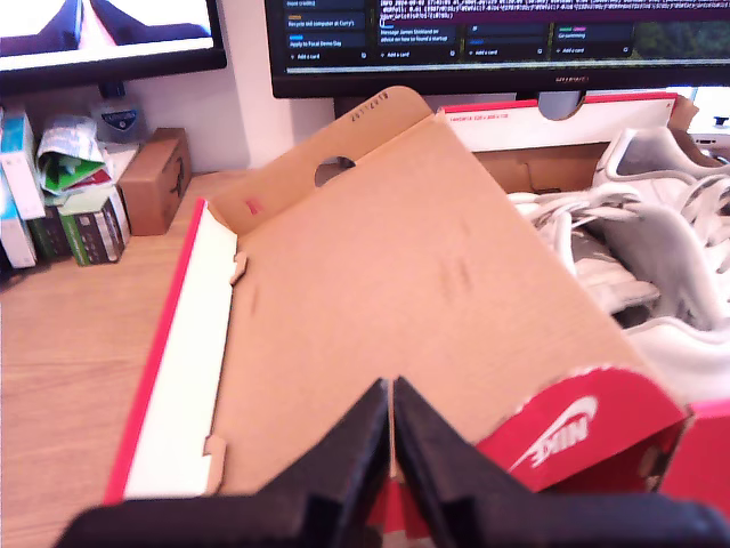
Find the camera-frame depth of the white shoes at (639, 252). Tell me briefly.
Somewhere near 319 mm.
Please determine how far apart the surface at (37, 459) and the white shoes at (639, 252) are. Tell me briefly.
The distance is about 360 mm.
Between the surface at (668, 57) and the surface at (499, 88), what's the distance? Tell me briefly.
Close to 159 mm.
